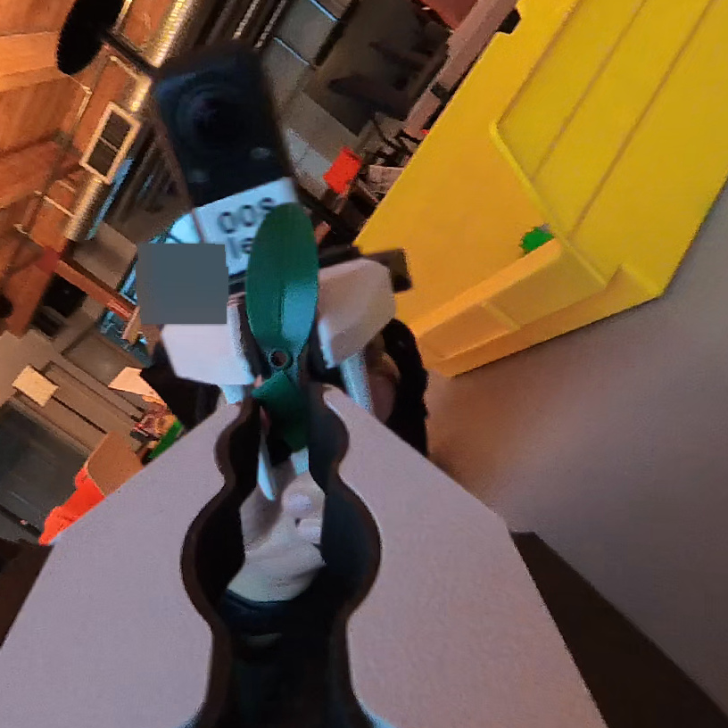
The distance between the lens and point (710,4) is 34.7 centimetres.
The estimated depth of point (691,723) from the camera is 7.1 centimetres.
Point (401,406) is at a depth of 25.7 centimetres.
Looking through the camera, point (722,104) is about 34.3 centimetres away.
